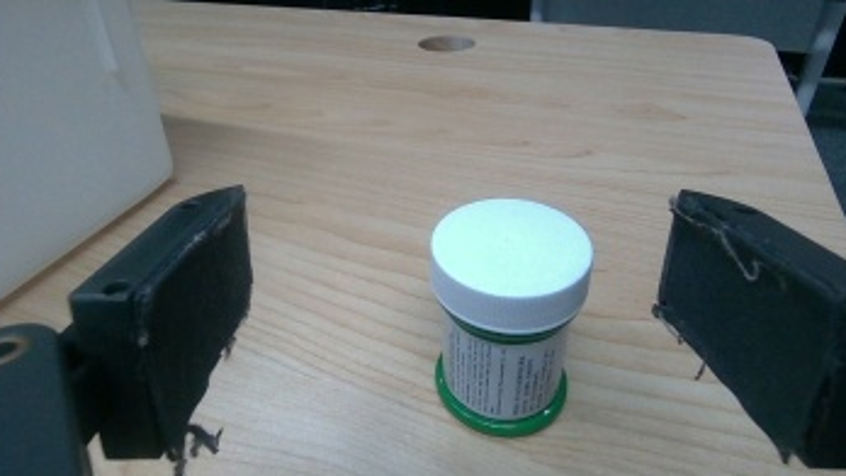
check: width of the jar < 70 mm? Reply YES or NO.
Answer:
YES
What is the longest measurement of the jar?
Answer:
Roughly 65 mm.
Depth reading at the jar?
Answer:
Its depth is about 120 mm.
